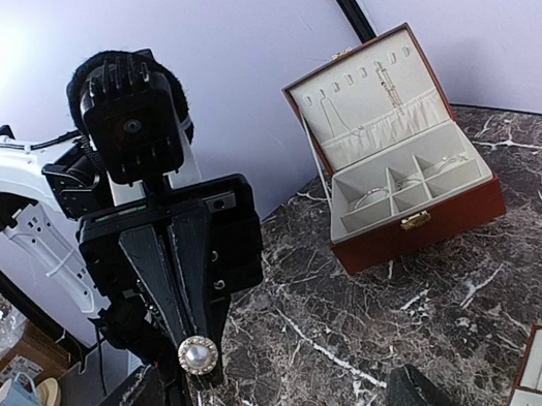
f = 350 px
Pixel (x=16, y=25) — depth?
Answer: About 520 mm
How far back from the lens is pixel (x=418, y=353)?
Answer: About 320 mm
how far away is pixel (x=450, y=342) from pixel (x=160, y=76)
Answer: About 343 mm
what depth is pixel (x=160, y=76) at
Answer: About 126 mm
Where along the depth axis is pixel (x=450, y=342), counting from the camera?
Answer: About 307 mm
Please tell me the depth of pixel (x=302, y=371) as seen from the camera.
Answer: About 390 mm
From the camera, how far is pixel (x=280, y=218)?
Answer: About 717 mm
